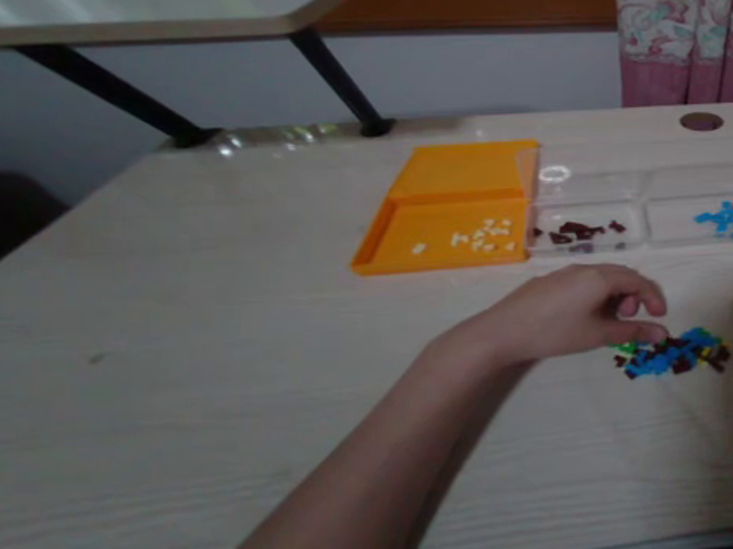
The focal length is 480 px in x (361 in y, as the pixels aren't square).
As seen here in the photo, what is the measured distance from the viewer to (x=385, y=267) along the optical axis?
447mm

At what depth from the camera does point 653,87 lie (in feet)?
1.999

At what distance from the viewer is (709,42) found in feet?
1.547

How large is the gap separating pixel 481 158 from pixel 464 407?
0.320m

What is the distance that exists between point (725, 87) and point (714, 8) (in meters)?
0.165

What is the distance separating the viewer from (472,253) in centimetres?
42.6

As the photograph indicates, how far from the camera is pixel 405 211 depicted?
0.491 m

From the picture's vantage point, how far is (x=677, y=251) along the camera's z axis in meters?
0.345

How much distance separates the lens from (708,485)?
0.257 m

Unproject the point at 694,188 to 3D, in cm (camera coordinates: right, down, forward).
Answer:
(25.8, -8.2, 37.1)

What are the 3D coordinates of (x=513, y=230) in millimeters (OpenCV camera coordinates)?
(102, -38, 424)

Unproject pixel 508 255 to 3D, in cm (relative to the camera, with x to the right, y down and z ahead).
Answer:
(9.5, -1.1, 41.0)

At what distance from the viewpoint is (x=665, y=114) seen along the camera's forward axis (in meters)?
0.472

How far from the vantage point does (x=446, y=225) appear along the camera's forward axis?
462mm
